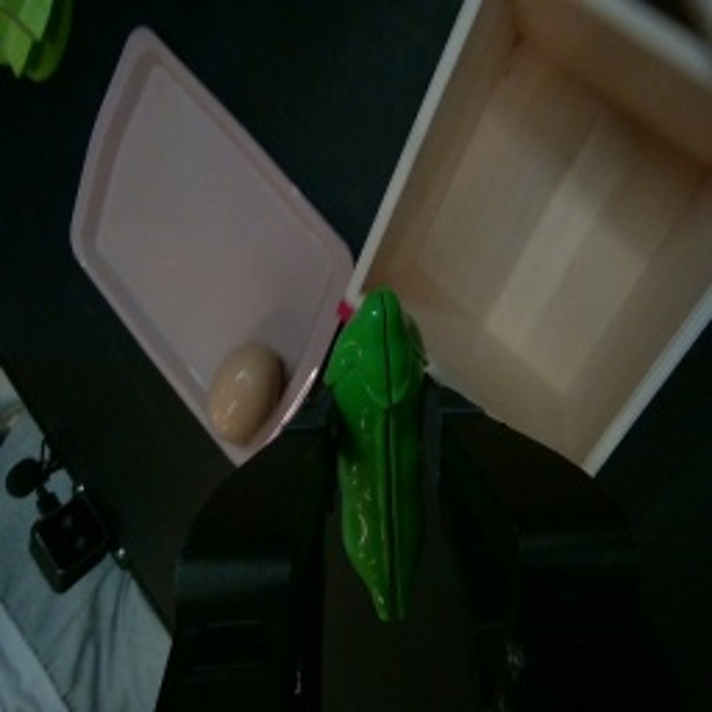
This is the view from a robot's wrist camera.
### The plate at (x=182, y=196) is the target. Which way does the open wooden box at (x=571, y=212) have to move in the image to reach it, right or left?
left

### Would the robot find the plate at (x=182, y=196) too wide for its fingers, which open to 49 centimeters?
No

